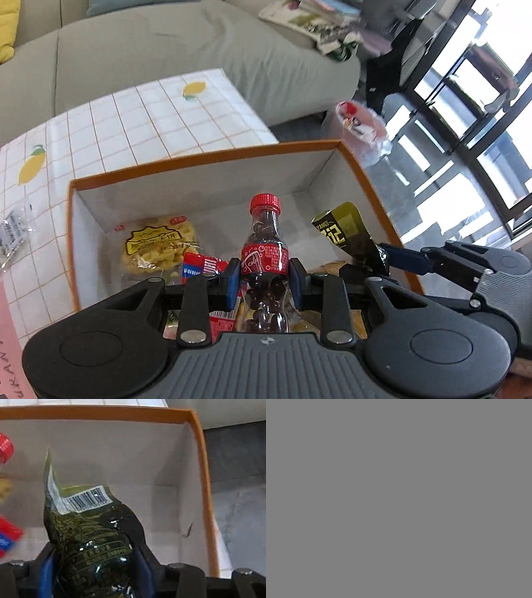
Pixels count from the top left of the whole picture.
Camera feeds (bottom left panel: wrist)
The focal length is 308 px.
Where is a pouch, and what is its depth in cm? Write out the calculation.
Position in the image: (95, 554)
Opposite edges: (49, 542), (143, 528)
Size in the image = √((143 - 49)² + (542 - 528)²) = 95 px
Actual size ≈ 4.3 cm
Distance = focal length × actual size / size in the image = 308 × 4.3 / 95 = 13.9 cm
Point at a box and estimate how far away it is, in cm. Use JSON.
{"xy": [201, 464], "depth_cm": 22.3}
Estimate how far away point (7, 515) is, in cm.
33.1
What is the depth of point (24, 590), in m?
0.090
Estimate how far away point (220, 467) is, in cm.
85.3
